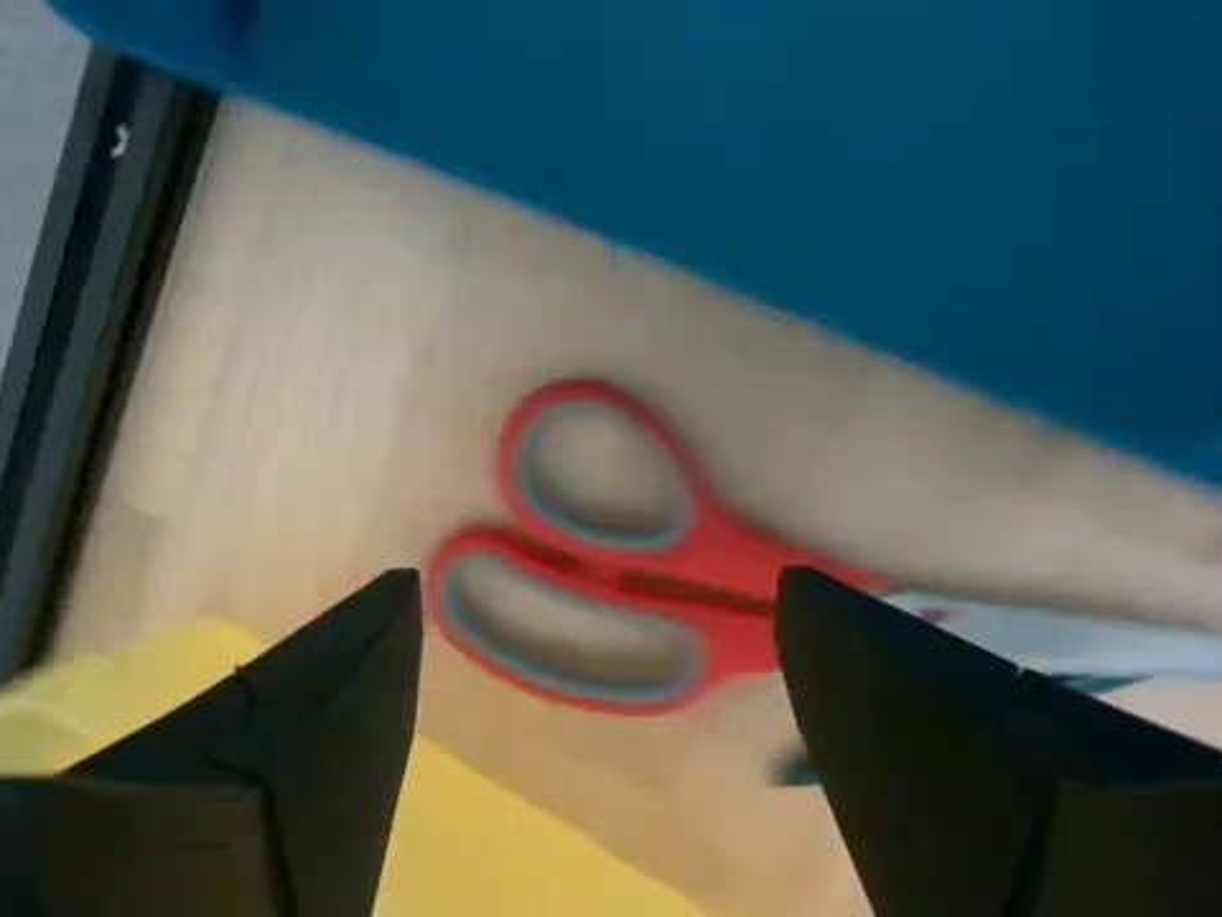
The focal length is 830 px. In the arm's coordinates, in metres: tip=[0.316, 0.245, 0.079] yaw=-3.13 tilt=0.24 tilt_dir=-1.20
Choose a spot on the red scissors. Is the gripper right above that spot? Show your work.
Red scissors: at (614, 551)
Where the gripper would land: (604, 505)
Offset right in the picture ~ 0.003 m
Offset up in the picture ~ -0.010 m
Picture right, in the arm's axes = (cos(yaw), sin(yaw)) = (cos(-3.13), sin(-3.13)) = (-1.000, -0.012)
Picture up, in the arm's axes = (-sin(yaw), cos(yaw)) = (0.012, -1.000)
Move = offset right * picture right + offset up * picture up = 0.003 * (-1.000, -0.012) + (-0.010) * (0.012, -1.000) = (-0.003, 0.010) m
Goal = tip + move = (0.316, 0.245) + (-0.003, 0.010) = (0.313, 0.255) m
Length of the move = sqrt((-0.003)**2 + 0.010**2) = 0.010 m
Lined up (within 0.02 m)? 0.010 < 0.02, so yes
